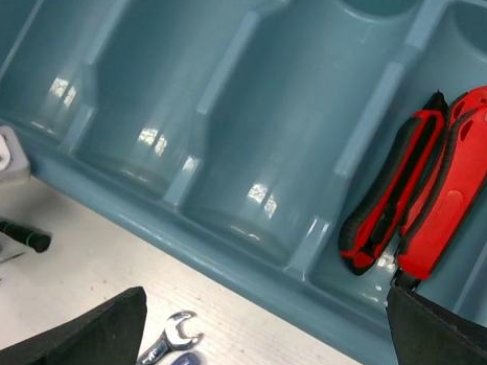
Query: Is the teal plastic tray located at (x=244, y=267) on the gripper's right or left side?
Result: Left
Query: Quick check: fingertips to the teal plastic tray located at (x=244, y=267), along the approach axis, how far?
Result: 9.0 cm
